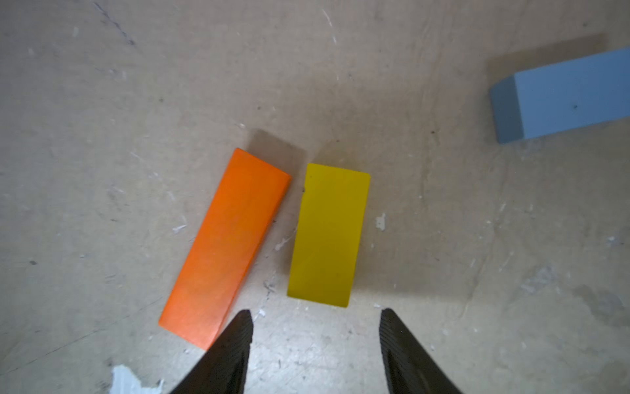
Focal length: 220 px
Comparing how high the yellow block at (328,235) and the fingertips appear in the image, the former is higher.
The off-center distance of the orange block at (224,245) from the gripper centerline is 4 cm to the left.
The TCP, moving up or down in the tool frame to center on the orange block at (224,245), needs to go 2 cm up.
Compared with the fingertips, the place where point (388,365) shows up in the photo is lower.
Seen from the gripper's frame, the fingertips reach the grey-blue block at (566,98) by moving 11 cm to the right, 8 cm up and 5 cm forward.
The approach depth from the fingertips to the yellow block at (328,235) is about 2 cm.
